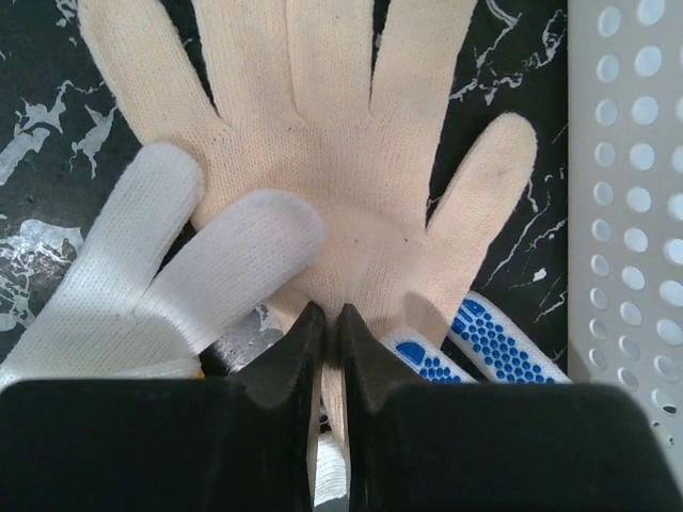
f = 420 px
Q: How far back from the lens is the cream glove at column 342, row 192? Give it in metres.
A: 0.149
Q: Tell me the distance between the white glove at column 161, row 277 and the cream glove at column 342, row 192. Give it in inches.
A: 2.7
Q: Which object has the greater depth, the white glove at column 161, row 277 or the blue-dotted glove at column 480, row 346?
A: blue-dotted glove
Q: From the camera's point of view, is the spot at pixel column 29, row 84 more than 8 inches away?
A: No.
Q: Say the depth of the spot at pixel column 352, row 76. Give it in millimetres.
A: 140
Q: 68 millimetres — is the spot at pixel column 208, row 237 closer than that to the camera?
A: No.
